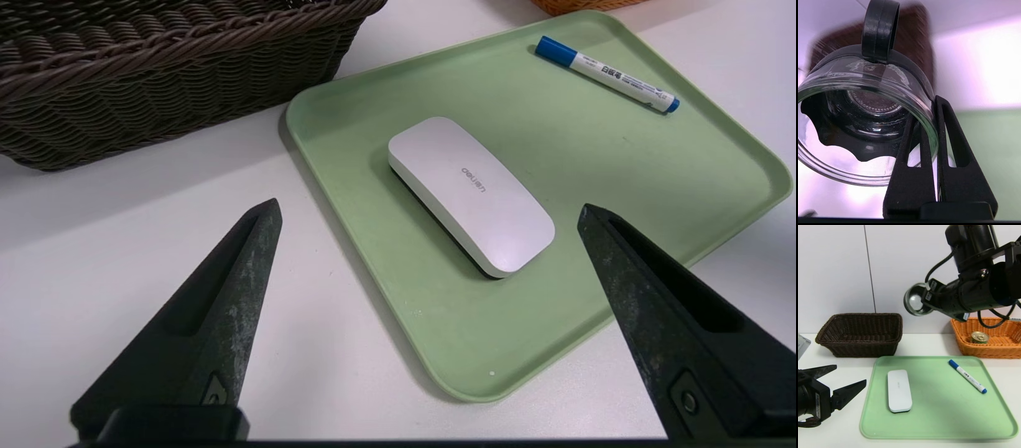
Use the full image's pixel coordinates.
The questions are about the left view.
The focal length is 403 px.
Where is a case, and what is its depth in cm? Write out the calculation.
Position in the image: (470, 192)
Opposite edges: (413, 125), (531, 260)
Size in the image = √((531 - 413)² + (260 - 125)²) = 179 px
Real size ≈ 12.9 cm
Depth = focal length · real size / size in the image = 403 · 12.9 / 179 = 29.0 cm
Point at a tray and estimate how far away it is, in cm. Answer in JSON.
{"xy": [620, 186], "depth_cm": 33.1}
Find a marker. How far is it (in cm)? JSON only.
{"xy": [606, 74], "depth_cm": 38.0}
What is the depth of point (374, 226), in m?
0.28
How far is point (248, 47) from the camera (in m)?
0.24
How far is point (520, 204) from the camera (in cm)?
27.3
